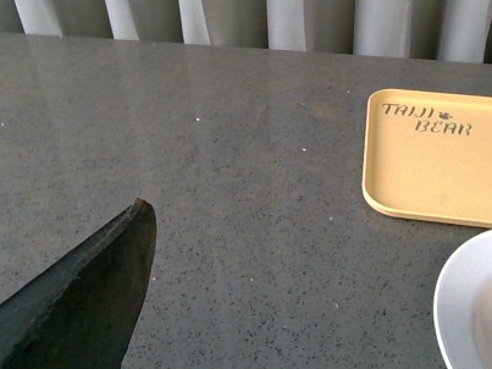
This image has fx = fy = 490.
the plate at pixel (490, 341) from gripper fingertips: 29.6 centimeters
